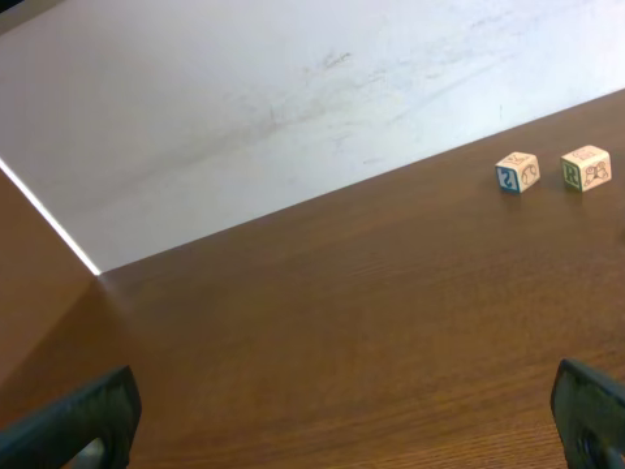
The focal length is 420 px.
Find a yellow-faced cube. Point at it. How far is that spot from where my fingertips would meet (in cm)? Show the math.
Where the fingertips would meet: pixel (344, 385), depth ~ 9.5 cm
Yellow-faced cube: pixel (586, 163), depth ~ 38.9 cm
Forward = object depth - fingertip depth = 38.9 - 9.5 = 29.4 cm
Right of the fingertips ~ 22.1 cm
Down from the fingertips ~ -10.0 cm
Total distance = sqrt(forward**2 + right**2 + down**2) = sqrt(29.4**2 + 22.1**2 + (-10.0)**2) = 38.1 cm
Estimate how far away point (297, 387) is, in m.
0.34
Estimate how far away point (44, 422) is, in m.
0.07
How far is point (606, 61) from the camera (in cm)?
53.4
